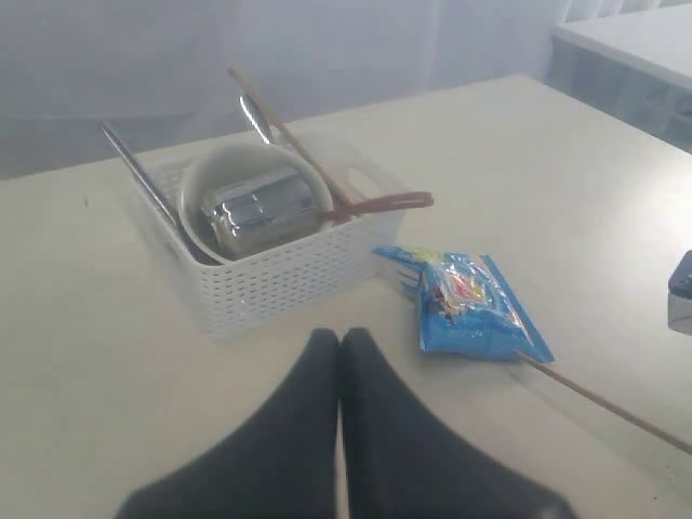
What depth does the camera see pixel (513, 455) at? 389mm
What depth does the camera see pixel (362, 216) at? 443mm
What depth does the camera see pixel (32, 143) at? 794mm
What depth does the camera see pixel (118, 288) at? 474mm
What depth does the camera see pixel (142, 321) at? 447mm
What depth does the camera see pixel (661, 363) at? 479mm
